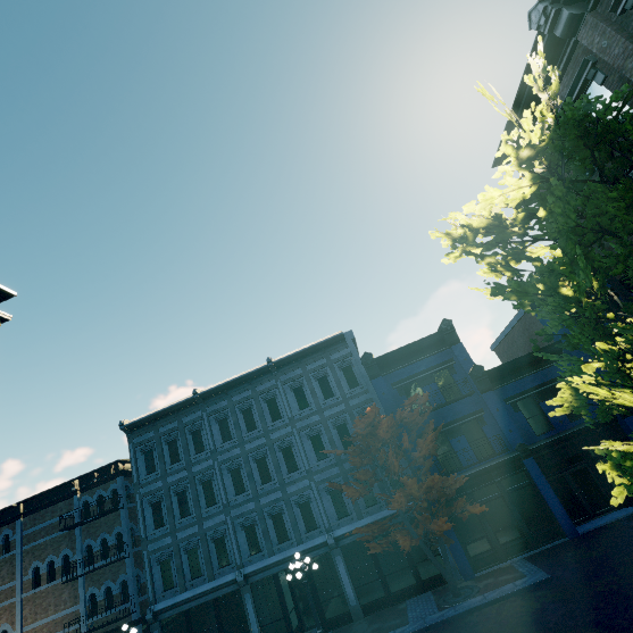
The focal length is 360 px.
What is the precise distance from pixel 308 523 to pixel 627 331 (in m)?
18.0

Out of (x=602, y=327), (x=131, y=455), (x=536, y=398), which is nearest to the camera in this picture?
(x=602, y=327)

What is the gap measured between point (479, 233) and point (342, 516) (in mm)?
16156

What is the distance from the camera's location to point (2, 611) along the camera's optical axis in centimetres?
2086

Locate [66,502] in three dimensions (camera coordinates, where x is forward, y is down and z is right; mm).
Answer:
(22737, 11830, -15883)

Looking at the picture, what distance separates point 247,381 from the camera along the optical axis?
2262cm

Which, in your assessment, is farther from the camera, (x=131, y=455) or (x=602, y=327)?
(x=131, y=455)

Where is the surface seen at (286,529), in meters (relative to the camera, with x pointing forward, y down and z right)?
(19.20, 11.24, -1.59)

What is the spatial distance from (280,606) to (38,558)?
15571 millimetres

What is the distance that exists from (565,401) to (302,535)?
15.9m

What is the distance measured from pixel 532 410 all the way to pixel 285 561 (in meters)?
14.9

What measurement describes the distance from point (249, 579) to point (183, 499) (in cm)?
558

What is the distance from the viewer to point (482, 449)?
18852 millimetres

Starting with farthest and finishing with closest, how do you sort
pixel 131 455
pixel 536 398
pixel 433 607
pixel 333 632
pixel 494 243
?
1. pixel 131 455
2. pixel 536 398
3. pixel 333 632
4. pixel 433 607
5. pixel 494 243

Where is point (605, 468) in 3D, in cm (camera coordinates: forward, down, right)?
(780, 321, 607)

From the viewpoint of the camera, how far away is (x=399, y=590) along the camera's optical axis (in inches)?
685

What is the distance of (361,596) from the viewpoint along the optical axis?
17.6 metres

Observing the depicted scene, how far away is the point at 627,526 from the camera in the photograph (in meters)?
15.7

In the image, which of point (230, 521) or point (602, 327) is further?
point (230, 521)

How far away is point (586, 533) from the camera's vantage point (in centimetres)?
1683

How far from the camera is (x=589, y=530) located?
16576 mm

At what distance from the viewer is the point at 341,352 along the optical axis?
73.5 feet

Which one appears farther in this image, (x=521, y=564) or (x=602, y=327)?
(x=521, y=564)
